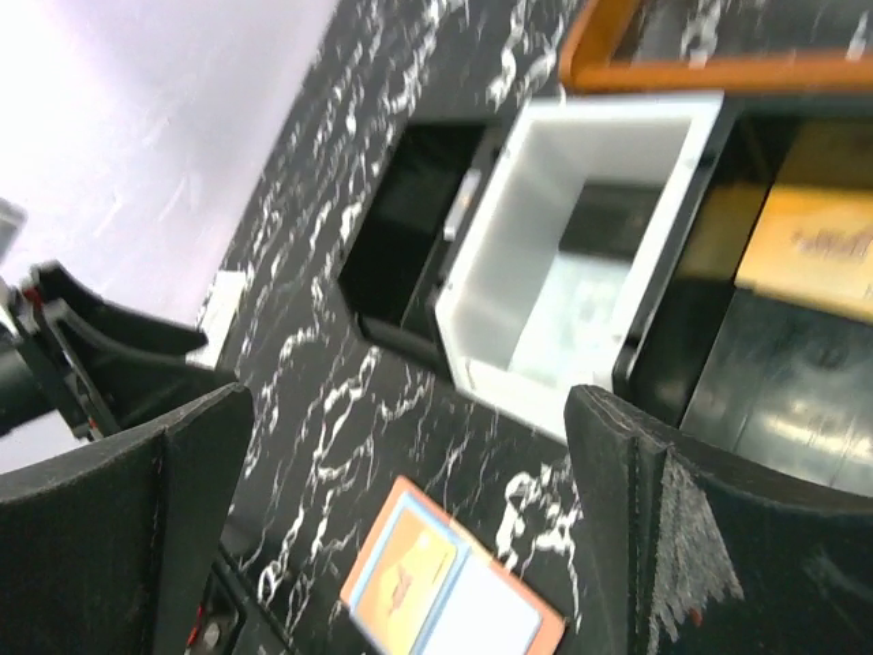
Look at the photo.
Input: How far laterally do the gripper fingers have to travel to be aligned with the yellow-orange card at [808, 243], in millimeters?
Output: Looks like 193 millimeters right.
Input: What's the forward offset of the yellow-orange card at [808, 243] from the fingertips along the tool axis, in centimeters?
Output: It's 11.5 centimeters.
